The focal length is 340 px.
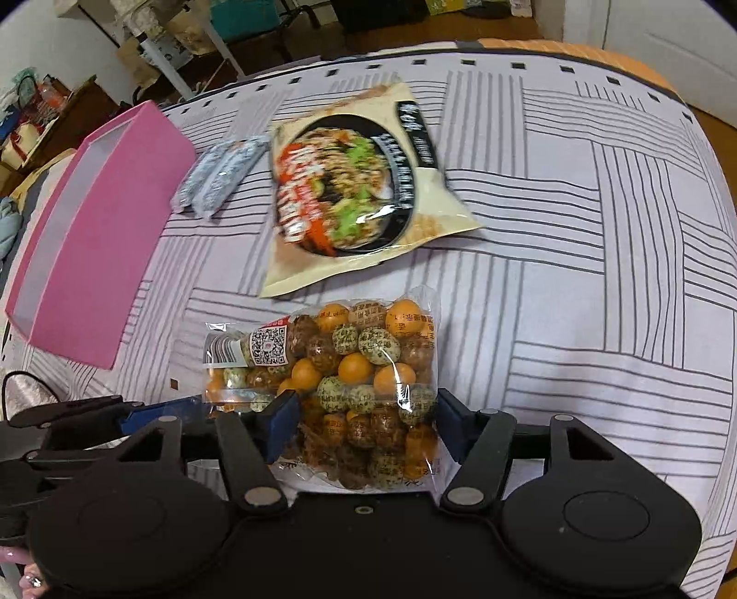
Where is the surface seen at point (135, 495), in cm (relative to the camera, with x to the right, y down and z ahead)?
(-4.2, 3.3, 4.8)

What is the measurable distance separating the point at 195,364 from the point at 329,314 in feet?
0.54

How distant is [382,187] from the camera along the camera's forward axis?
0.21m

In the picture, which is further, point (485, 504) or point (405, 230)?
point (405, 230)

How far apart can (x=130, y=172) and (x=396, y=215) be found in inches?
11.00

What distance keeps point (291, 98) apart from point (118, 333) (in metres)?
0.32

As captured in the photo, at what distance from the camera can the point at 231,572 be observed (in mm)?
37

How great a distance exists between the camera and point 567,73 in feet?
0.77

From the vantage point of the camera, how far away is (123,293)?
0.958 ft

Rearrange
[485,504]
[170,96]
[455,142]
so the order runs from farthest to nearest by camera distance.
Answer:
[170,96]
[455,142]
[485,504]

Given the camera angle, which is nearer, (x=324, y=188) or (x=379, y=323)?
(x=379, y=323)

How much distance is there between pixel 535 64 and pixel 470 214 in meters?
0.24

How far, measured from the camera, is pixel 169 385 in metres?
0.26

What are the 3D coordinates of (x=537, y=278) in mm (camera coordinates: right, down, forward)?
(110, -26, 194)

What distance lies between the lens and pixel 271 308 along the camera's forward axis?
0.24 m

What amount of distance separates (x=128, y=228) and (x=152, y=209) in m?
0.04

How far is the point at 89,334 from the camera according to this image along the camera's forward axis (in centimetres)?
25.5

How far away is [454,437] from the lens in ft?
0.34

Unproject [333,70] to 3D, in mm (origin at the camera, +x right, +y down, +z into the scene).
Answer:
(-34, -302, 336)

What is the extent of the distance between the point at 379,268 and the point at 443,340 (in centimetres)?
6.5

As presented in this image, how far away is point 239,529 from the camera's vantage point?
47mm

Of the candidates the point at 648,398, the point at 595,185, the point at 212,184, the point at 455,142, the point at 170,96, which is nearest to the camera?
the point at 648,398
